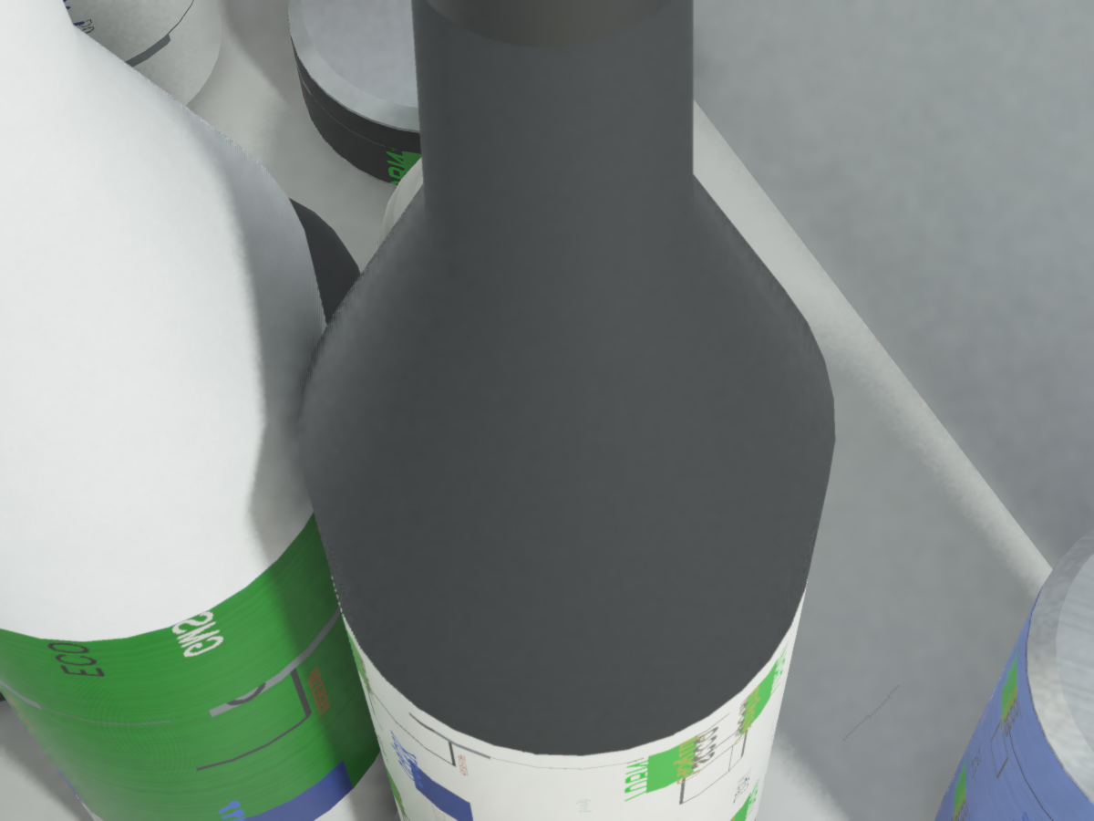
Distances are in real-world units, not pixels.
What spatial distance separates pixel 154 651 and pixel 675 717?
0.084 meters

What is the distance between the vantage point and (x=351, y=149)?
1.708ft

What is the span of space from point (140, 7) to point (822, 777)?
9.87 inches

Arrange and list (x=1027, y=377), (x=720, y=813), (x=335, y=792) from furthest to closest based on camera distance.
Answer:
(x=1027, y=377) > (x=335, y=792) > (x=720, y=813)

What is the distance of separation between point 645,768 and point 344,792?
117 millimetres

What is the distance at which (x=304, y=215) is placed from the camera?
459 mm

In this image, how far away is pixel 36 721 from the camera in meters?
0.353

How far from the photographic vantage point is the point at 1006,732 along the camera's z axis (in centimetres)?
35.1

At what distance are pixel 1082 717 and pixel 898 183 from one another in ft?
0.533

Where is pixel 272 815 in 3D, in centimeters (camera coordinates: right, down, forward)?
(-5.4, 7.9, 39.0)

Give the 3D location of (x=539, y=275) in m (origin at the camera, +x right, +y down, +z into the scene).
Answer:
(-0.001, -0.015, 0.222)

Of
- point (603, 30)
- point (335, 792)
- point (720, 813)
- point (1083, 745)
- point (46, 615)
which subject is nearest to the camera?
point (603, 30)

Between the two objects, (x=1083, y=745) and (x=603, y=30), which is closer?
(x=603, y=30)

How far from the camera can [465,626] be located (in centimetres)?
26.2

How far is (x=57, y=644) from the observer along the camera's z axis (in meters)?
0.307

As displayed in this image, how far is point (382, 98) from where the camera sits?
500mm

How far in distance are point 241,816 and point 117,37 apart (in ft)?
0.698

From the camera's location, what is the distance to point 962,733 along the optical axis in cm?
45.1

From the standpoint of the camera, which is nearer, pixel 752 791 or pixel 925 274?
pixel 752 791

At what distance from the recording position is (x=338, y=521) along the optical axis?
0.269 meters

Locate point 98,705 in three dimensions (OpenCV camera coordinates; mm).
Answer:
(-74, 49, 330)

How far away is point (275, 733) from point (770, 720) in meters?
0.090
